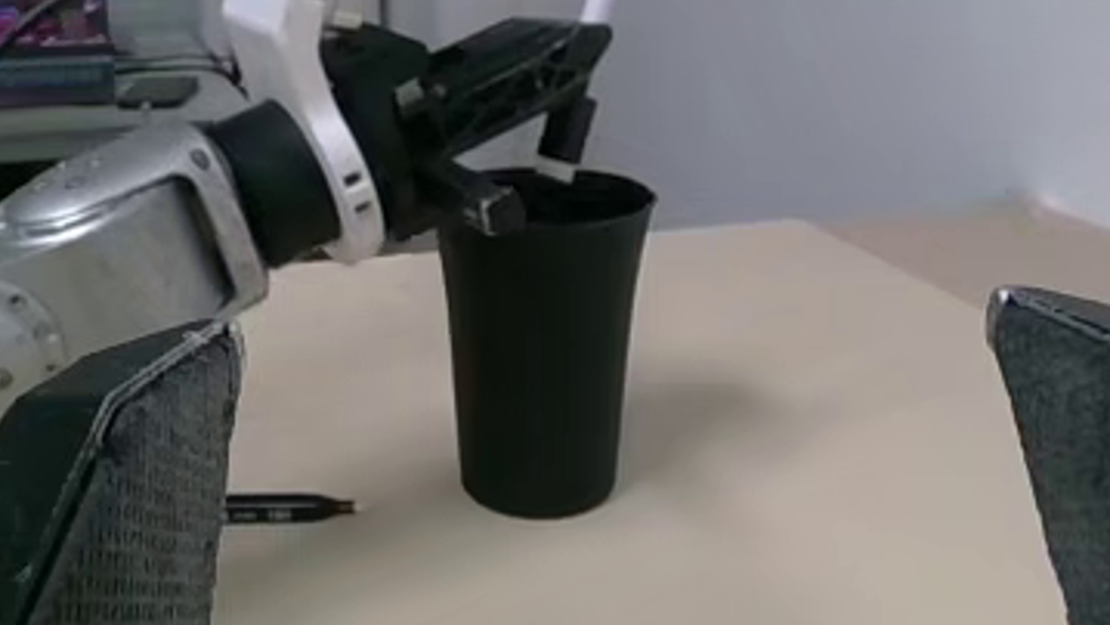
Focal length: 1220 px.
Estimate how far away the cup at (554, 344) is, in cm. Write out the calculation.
Real span ≈ 6.3 cm
Opposite edges: (448, 329), (626, 354)
Span in pixels = √((626 - 448)² + (354 - 329)²) = 180 px
Depth = focal length × real span / span in pixels = 1220 × 6.3 / 180 = 42.7 cm
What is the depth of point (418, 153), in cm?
36.9
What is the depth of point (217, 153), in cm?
34.3
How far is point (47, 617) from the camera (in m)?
0.062
